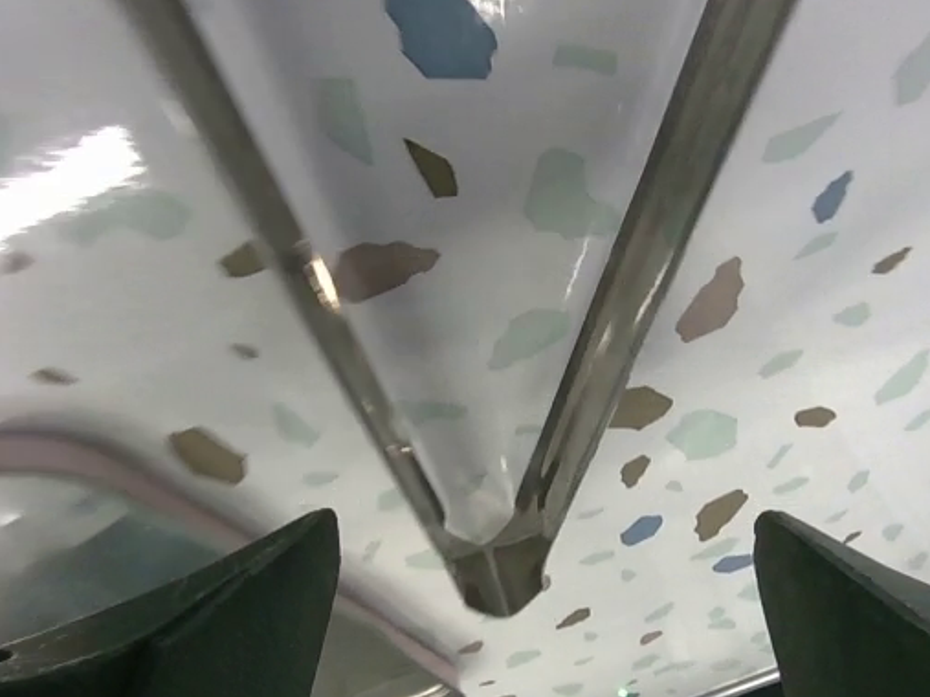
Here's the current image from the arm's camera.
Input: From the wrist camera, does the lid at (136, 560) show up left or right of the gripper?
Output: From what I can see, left.
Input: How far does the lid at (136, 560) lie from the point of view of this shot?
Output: Looks like 7.0 in.
